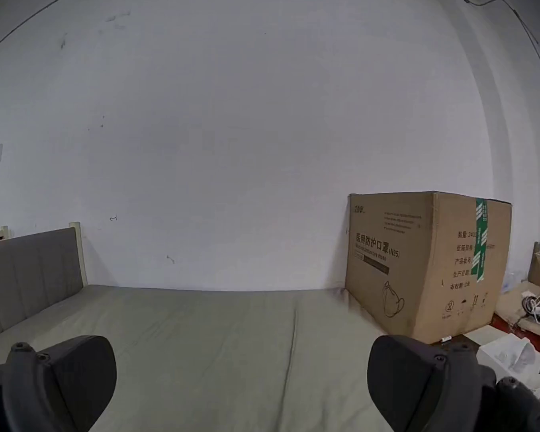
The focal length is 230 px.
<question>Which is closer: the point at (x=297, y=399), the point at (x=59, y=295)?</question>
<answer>The point at (x=297, y=399)</answer>
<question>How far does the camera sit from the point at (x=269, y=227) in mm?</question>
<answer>About 1117 millimetres</answer>
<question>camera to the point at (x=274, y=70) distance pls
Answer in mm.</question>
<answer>About 1072 millimetres</answer>
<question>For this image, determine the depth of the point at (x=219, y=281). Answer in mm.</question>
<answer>About 1107 millimetres</answer>
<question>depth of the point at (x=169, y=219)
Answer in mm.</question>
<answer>About 1068 millimetres</answer>
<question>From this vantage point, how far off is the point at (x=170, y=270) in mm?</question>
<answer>About 1080 millimetres</answer>
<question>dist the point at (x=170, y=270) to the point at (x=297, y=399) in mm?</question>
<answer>About 909 millimetres</answer>
